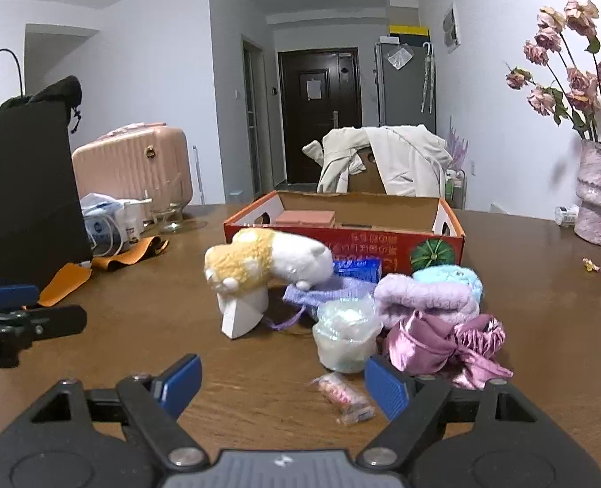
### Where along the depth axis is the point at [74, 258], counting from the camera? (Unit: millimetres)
500 millimetres

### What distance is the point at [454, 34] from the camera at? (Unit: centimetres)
178.2 centimetres

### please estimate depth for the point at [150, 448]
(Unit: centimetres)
5.4 centimetres

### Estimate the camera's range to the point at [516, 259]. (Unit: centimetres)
48.0 centimetres

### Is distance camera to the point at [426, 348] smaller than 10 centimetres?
no

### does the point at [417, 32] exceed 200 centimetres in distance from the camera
yes

